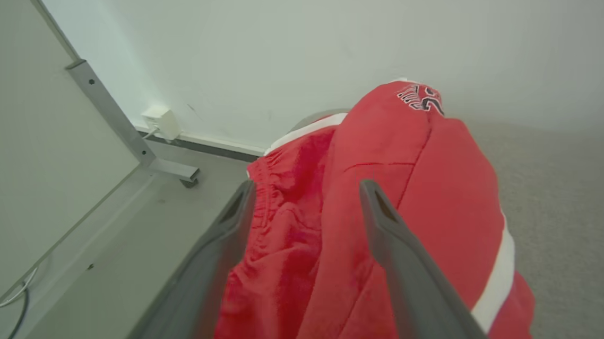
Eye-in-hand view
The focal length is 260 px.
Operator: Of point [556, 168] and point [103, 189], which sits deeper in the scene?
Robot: Point [103, 189]
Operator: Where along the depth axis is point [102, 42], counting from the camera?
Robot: 25.0 inches
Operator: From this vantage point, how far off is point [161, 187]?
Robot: 31.5 inches
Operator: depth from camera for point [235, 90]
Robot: 23.3 inches
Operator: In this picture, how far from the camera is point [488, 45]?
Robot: 13.4 inches
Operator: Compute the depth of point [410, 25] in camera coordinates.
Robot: 14.4 inches
